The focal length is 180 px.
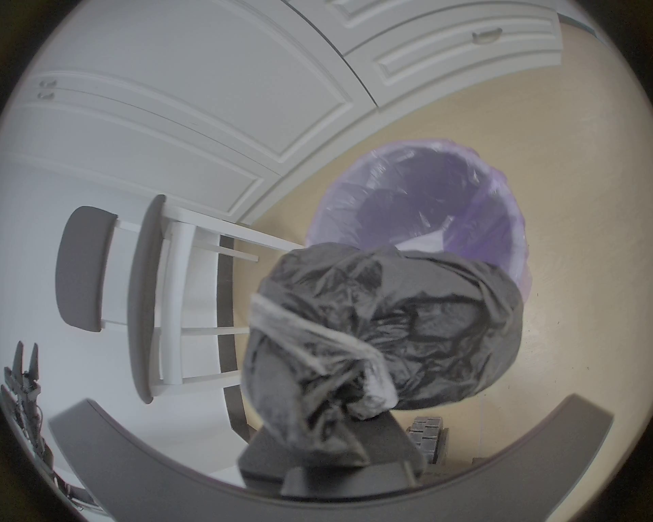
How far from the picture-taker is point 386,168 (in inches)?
7.16

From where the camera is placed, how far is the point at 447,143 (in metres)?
0.134

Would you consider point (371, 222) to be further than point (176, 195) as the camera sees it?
No

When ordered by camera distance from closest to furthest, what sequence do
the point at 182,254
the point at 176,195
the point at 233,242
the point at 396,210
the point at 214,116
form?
the point at 396,210 < the point at 182,254 < the point at 214,116 < the point at 176,195 < the point at 233,242

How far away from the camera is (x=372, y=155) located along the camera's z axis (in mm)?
182

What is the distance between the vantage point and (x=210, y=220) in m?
0.305

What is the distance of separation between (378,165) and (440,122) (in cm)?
40.4

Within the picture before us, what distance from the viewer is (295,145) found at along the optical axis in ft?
1.662

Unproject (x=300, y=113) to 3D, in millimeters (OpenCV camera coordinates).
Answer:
(-70, -413, 400)

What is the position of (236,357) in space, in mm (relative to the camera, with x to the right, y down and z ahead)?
(-499, 528, 844)

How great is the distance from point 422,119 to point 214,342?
128.0cm

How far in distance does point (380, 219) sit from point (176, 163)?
2.214 ft

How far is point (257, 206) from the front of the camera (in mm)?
780

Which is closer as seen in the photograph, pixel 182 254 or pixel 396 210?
pixel 396 210

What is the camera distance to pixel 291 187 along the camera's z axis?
0.701 meters

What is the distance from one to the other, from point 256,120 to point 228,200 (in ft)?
1.282

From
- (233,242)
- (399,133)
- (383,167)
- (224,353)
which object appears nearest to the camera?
(383,167)

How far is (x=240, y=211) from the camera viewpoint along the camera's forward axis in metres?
0.773

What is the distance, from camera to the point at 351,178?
20.3 cm

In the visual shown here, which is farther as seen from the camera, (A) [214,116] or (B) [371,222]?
(A) [214,116]

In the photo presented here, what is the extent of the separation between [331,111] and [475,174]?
461 millimetres

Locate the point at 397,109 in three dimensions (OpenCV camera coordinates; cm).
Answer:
(21.4, -45.6, 40.1)

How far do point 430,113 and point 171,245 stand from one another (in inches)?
27.81
